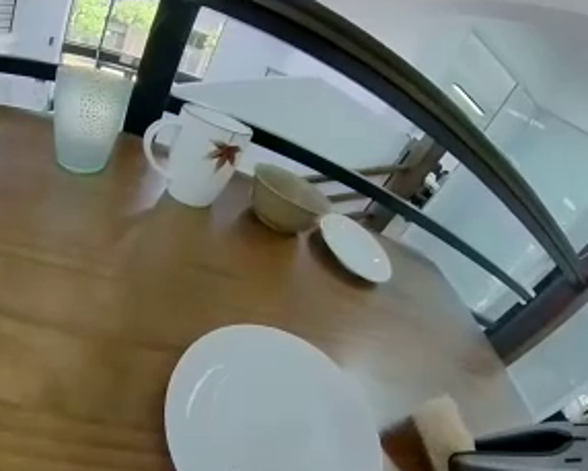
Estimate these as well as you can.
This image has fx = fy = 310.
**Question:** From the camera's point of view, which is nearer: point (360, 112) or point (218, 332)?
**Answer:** point (218, 332)

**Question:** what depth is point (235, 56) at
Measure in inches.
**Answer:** 123.8 in

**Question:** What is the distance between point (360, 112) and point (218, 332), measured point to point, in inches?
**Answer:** 87.2 in

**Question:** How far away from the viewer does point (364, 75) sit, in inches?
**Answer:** 21.2 in

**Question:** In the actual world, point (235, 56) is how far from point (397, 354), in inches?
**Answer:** 137.9 in

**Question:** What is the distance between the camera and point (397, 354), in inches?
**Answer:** 12.6 in

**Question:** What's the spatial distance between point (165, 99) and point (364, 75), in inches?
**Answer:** 12.8 in

